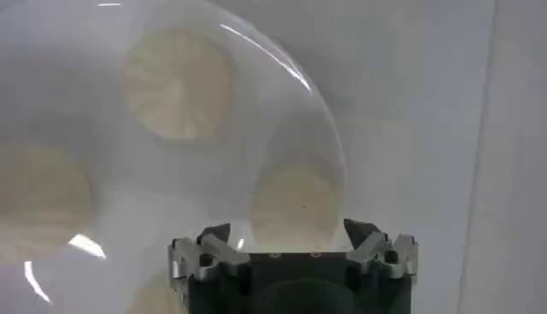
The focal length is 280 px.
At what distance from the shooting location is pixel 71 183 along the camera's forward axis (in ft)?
0.666

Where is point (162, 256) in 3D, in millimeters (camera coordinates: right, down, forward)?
(-91, 77, 223)

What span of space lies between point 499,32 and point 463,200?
0.214 meters

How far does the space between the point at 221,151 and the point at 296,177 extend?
7.1 centimetres

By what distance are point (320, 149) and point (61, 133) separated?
0.679 ft

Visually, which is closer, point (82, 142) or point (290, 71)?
point (82, 142)

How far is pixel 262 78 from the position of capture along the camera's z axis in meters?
0.240

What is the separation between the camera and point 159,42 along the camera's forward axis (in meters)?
0.214

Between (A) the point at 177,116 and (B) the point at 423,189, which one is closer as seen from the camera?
(A) the point at 177,116

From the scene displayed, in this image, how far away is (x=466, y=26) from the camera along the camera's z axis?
0.330m

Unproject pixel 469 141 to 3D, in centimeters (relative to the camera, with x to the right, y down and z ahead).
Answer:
(23.9, -2.4, 33.9)

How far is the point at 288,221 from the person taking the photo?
25.7 cm

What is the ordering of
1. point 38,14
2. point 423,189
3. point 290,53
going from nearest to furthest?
point 38,14 → point 290,53 → point 423,189

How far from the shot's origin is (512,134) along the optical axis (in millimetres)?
342

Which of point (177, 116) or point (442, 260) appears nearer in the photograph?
point (177, 116)

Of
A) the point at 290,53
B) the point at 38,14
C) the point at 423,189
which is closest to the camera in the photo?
the point at 38,14

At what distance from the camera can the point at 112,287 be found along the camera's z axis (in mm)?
211

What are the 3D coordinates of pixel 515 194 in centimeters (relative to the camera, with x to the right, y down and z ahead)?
(30.4, 4.2, 34.8)

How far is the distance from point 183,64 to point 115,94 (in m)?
0.056

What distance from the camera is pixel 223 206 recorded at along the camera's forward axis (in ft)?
0.784

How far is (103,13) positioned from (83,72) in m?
0.046

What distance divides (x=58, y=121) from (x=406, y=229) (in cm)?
34.0

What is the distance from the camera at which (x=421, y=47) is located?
30.8 centimetres
